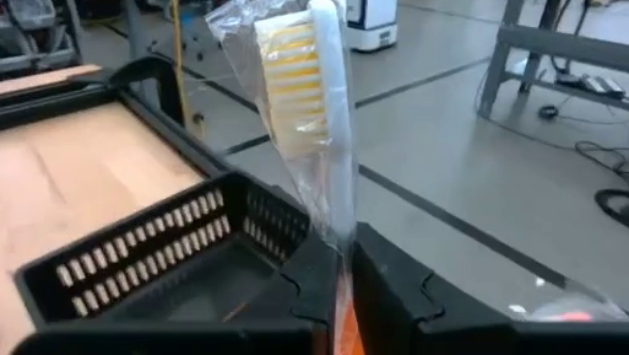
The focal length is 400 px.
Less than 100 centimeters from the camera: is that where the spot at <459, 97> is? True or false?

False.

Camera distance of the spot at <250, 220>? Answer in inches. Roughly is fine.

~12 inches.

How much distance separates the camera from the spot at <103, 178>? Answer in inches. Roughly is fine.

~15 inches.

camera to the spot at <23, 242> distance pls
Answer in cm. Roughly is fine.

~30 centimeters.

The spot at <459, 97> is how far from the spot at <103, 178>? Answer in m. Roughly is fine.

~2.70 meters.

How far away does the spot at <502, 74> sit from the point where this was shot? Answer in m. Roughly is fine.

~2.40 meters.

